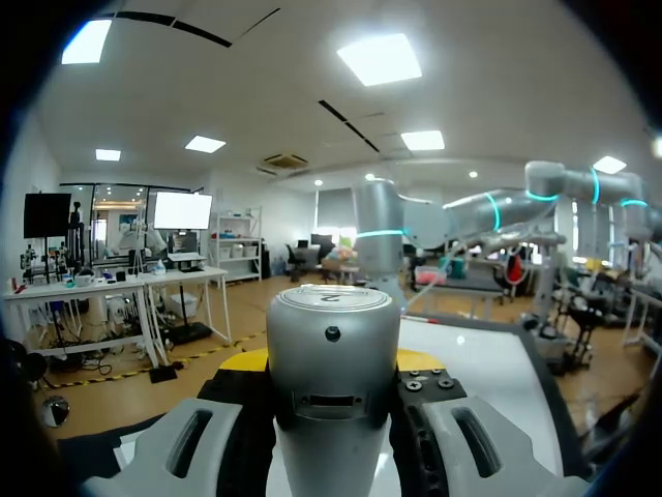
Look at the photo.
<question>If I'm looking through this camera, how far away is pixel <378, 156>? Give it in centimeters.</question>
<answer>379 cm</answer>
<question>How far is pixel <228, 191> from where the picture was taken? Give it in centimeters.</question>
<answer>446 cm</answer>
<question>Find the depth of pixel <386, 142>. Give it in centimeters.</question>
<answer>313 cm</answer>
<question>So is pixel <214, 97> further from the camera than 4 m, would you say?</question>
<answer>Nope</answer>
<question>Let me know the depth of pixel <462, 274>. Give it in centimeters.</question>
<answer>181 cm</answer>
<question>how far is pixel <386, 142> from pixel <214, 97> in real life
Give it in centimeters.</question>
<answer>261 cm</answer>
